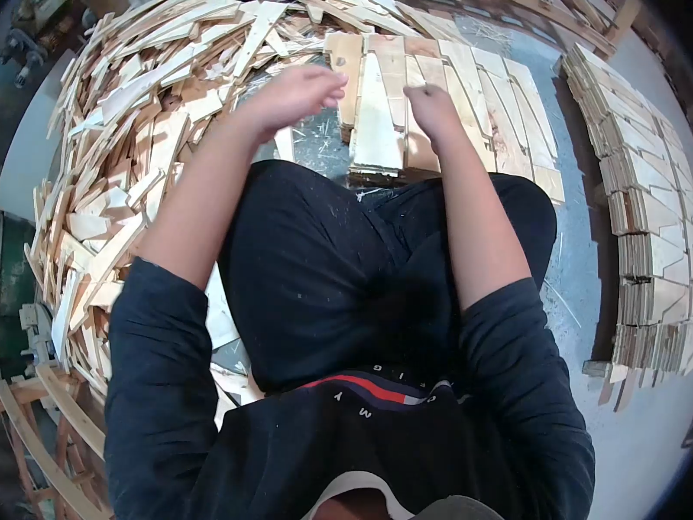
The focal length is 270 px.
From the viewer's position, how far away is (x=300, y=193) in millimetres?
282

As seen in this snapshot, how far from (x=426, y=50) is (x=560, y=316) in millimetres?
775

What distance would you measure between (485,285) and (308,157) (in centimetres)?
53.0

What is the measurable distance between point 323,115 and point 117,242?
0.586m

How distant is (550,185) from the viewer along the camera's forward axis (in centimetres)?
46.6

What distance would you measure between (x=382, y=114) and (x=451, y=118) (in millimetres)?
256

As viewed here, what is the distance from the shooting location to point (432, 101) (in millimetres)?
290

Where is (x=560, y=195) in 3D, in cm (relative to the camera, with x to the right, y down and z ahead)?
(51.5, -15.2, 46.7)

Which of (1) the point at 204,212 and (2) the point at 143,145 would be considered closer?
(1) the point at 204,212

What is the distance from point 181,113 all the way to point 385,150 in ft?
1.789

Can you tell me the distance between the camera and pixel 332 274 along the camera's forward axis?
30.3cm

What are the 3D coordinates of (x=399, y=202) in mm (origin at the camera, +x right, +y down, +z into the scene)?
(88, -94, 426)

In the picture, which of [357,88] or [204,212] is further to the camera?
[357,88]

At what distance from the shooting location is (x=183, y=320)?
20.7 cm

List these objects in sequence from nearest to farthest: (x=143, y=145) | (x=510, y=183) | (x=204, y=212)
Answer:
(x=204, y=212) < (x=510, y=183) < (x=143, y=145)

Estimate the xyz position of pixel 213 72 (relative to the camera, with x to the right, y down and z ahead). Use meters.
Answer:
(-0.394, -0.581, 0.590)

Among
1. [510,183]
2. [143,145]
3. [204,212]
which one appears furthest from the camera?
[143,145]

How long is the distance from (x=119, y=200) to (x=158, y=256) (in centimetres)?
44.7

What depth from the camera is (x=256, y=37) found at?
0.567 m

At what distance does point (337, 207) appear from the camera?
0.311m

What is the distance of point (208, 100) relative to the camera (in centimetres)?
56.5

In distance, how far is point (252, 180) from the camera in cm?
25.9
